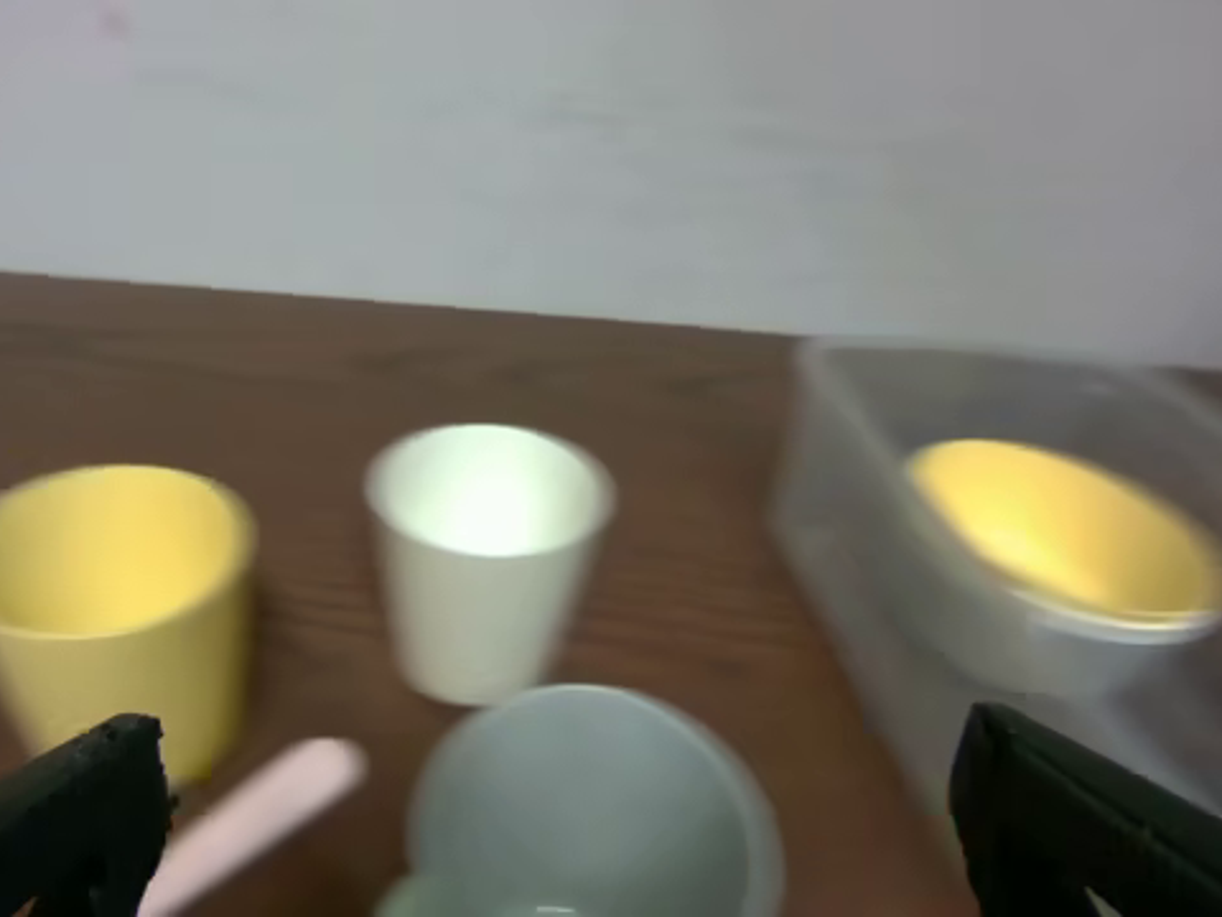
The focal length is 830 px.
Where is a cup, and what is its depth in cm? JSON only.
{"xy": [490, 495], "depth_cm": 31.6}
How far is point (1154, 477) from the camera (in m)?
0.374
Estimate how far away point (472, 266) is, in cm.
58.0
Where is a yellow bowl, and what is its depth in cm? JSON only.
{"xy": [1060, 523], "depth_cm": 38.4}
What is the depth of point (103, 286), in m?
0.559
